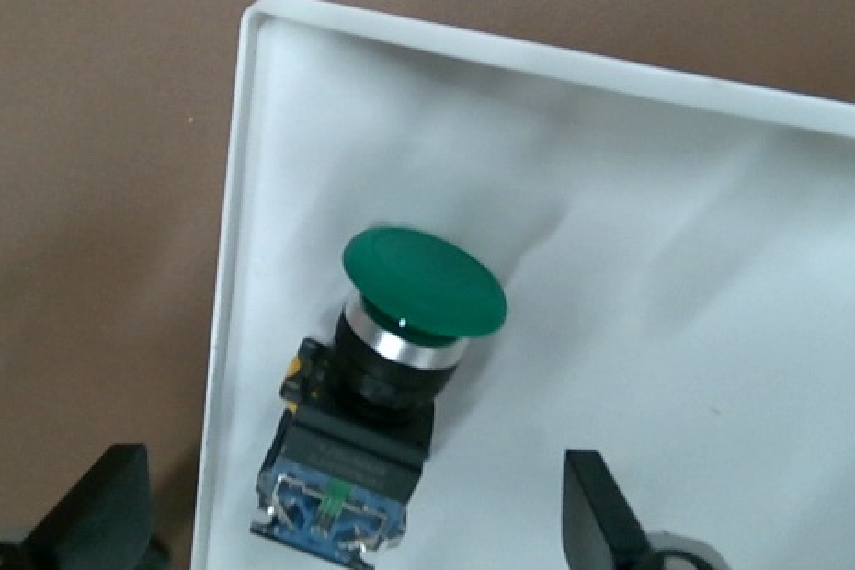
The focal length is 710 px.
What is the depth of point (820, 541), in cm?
20.5
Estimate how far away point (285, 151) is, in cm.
20.2
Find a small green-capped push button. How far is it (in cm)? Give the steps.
Position in the image: (427, 289)
Endpoints: (343, 260), (505, 314)
Size in the image = √((505 - 343)² + (314 - 260)²) = 171 px
Physical size ≈ 4.5 cm
Depth = focal length × physical size / size in the image = 710 × 4.5 / 171 = 18.7 cm
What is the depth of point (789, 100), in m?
0.13
